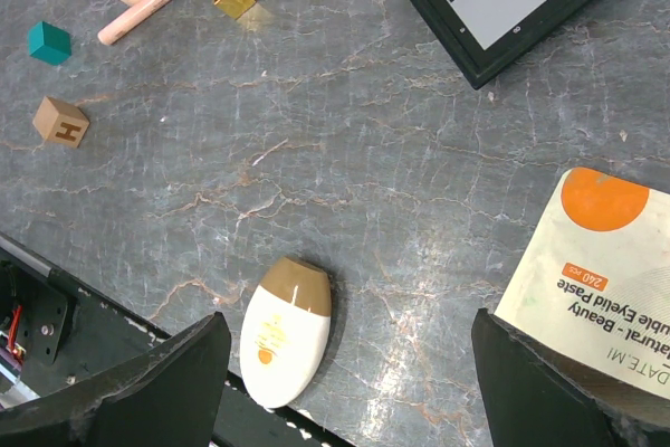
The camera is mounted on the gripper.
Q: Under 7.8 centimetres from my fingertips to the cream oval tube?
A: no
Q: Sideways distance, fingertips to the wooden cube at (59,122)?
A: The side-to-side move that centers the gripper on the wooden cube at (59,122) is 26.0 centimetres to the left.
Q: What's the distance from my viewpoint to the wooden cube at (59,122)?
A: Along the camera's viewing axis, the wooden cube at (59,122) is 42.3 centimetres out.
